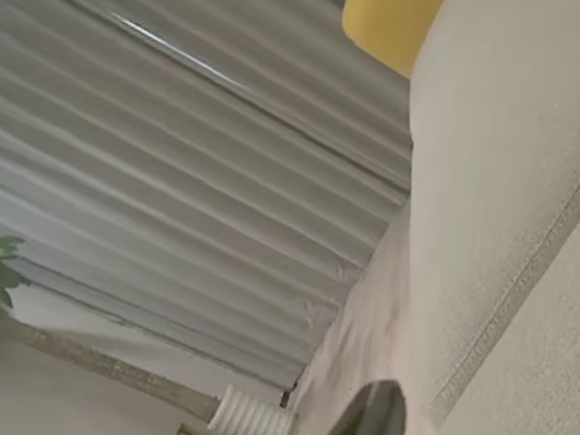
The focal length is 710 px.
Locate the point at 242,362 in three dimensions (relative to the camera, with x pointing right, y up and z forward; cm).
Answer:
(-27.4, -83.1, 434.6)

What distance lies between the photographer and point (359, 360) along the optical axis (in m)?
2.861

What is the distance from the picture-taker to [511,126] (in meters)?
0.691

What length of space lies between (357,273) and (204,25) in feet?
4.542

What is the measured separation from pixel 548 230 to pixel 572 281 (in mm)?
225

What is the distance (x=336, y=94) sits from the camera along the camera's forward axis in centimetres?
376.8

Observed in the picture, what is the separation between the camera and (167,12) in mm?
3795

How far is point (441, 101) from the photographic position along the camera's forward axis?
4.333ft

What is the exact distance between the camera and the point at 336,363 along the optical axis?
3.344 meters

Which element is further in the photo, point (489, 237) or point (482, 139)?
point (482, 139)

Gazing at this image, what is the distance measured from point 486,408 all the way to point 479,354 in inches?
9.73

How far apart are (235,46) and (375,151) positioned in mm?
783

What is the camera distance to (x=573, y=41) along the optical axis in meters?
0.651

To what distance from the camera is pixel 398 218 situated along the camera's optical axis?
147.27 inches

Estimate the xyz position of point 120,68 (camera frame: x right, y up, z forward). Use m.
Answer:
(-0.731, 0.666, 3.914)

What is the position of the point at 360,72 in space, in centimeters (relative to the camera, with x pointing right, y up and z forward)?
(35.0, 69.8, 371.5)

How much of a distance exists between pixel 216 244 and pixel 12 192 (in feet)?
3.210

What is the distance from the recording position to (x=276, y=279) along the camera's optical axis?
4.143 metres

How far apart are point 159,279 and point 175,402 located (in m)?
0.790
